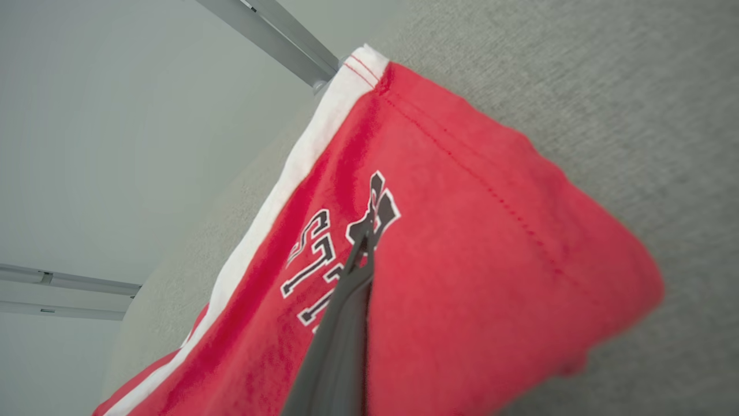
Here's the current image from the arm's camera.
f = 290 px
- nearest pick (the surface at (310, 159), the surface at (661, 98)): surface at (661, 98)
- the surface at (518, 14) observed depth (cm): 12.5
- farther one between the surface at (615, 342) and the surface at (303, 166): surface at (303, 166)
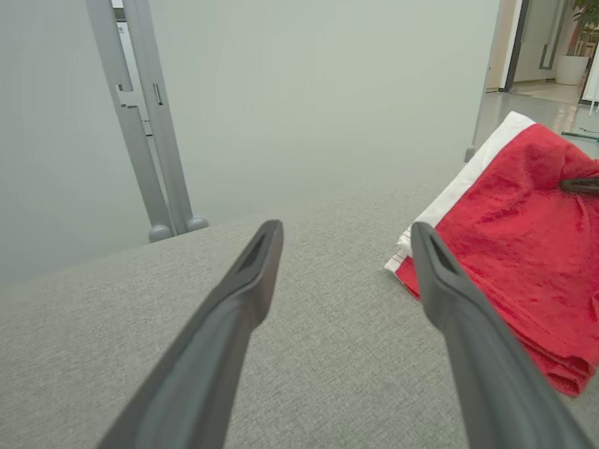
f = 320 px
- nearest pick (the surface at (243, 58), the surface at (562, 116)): surface at (243, 58)
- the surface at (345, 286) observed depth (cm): 27.3
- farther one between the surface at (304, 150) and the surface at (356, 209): surface at (304, 150)
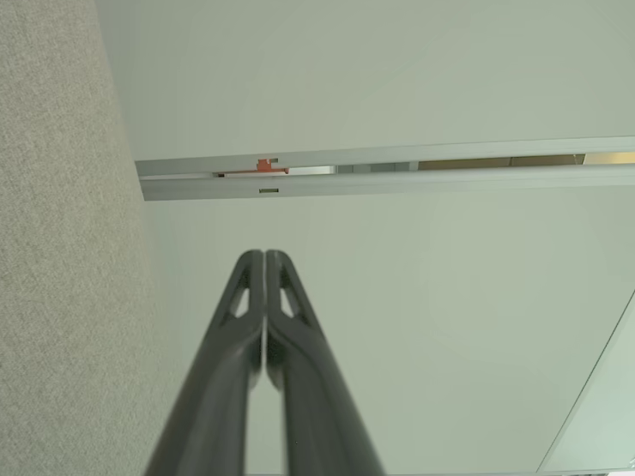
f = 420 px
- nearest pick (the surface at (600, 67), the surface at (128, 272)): surface at (128, 272)
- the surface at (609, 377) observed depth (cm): 105.1
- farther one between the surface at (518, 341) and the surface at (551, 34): surface at (518, 341)
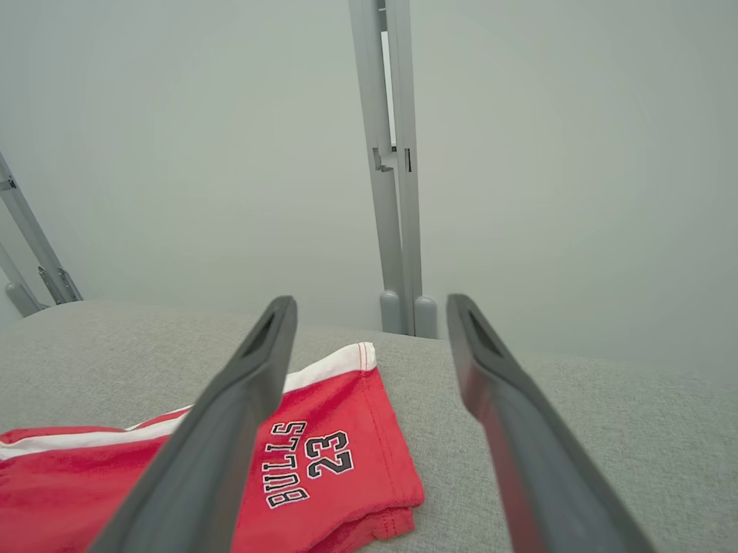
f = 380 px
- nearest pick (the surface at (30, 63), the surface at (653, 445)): surface at (653, 445)
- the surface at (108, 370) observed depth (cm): 39.5
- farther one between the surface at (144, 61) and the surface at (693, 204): surface at (144, 61)
